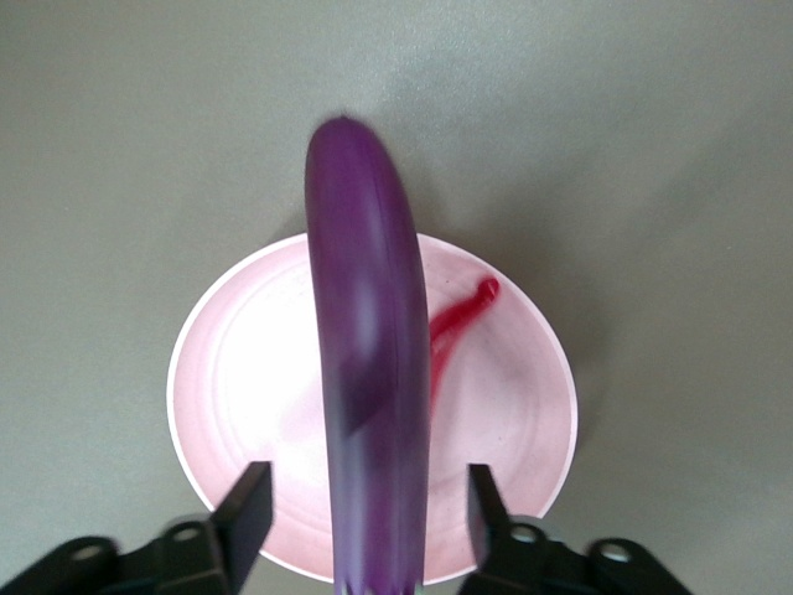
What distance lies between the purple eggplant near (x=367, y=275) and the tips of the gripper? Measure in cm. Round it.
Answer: 8
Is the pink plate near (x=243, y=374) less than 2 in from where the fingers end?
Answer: no
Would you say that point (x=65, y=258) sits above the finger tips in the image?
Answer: yes
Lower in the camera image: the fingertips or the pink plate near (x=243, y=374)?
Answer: the fingertips
